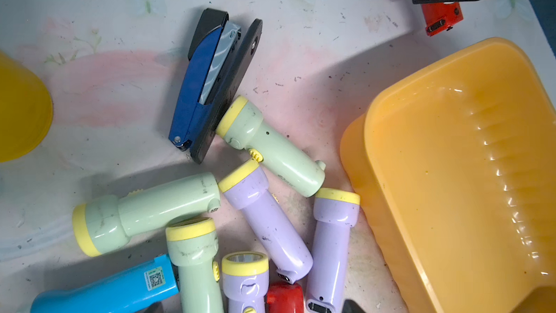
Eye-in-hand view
| gripper-frame up/down to the blue-and-black stapler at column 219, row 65 | up: 0.07 metres |
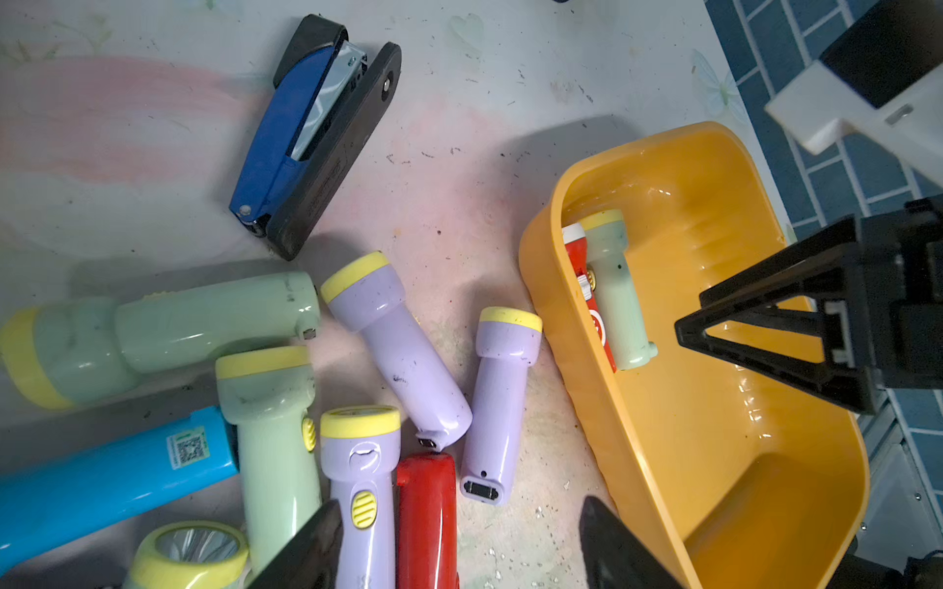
| gripper-frame up/down to the blue-and-black stapler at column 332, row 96 | up: 0.11 metres |
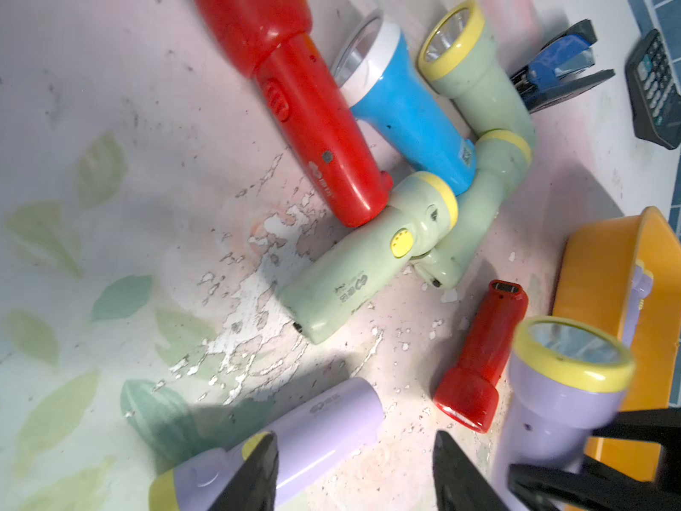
| gripper-frame up/down to the red flashlight at column 261, row 30 | up: 0.12 metres |
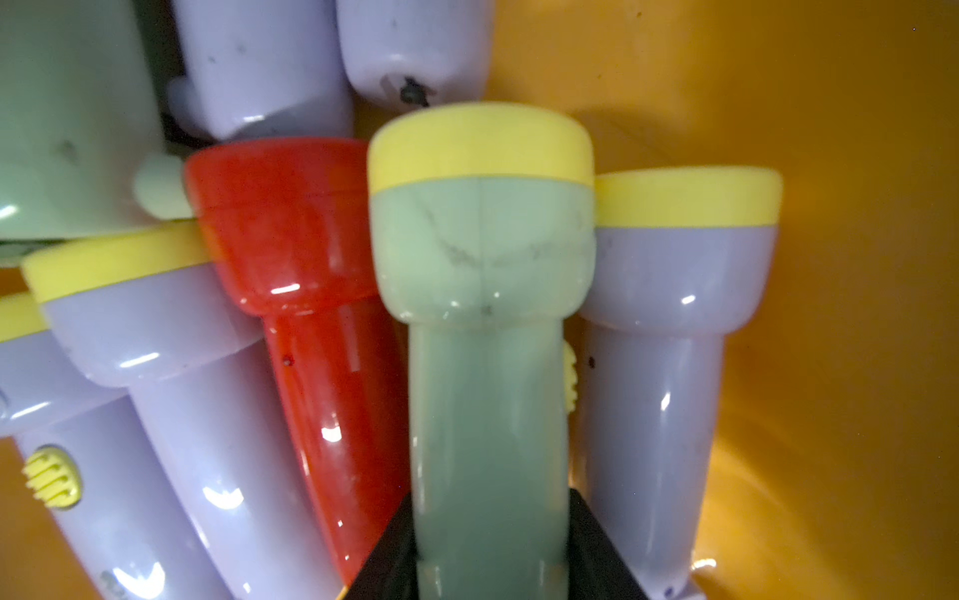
| gripper-frame up/down to the red flashlight | up: 0.08 metres |
